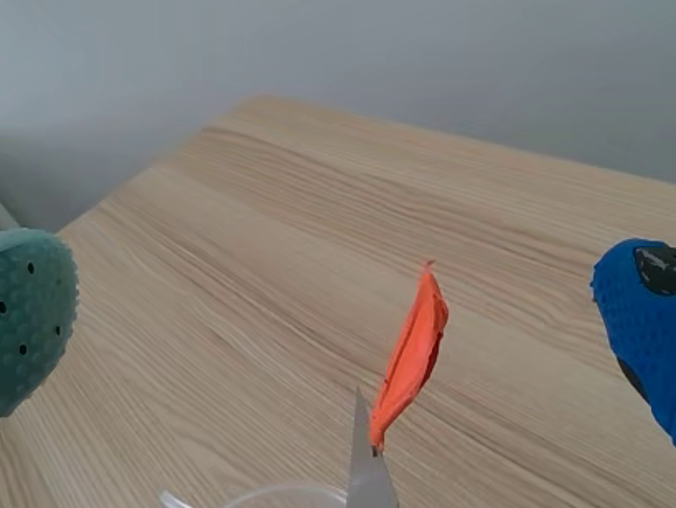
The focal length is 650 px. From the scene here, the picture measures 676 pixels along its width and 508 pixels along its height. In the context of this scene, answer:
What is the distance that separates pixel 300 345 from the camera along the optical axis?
1.426ft

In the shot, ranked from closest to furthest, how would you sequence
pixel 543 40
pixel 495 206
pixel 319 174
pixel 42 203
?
pixel 495 206 < pixel 319 174 < pixel 543 40 < pixel 42 203

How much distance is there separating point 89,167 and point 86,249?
48.1 cm

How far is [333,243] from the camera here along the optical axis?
1.667 ft

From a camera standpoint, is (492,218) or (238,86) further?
(238,86)

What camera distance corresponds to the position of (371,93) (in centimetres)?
98.3

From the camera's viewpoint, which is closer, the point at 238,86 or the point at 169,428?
the point at 169,428

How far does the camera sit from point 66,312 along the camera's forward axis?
0.371 ft

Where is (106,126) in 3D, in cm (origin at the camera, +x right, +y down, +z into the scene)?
(-36.1, -20.1, 104.0)

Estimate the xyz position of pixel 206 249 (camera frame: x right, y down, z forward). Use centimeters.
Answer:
(-11.3, -0.4, 57.6)

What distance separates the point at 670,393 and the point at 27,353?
3.95 inches

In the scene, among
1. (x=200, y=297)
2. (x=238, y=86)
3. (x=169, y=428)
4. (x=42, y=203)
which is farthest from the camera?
(x=42, y=203)

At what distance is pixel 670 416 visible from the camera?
9.8 cm

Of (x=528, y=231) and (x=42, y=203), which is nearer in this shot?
(x=528, y=231)

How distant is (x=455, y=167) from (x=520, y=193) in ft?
0.245

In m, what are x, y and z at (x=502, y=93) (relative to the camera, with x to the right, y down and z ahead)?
(0.251, -0.246, 0.965)

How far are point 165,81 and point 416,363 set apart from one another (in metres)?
0.923

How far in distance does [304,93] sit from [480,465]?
770mm

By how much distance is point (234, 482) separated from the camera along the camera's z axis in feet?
1.225

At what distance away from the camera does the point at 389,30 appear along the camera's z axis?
3.009 feet

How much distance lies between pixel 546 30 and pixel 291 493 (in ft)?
2.732

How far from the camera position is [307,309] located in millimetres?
461

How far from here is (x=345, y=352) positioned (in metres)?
0.414
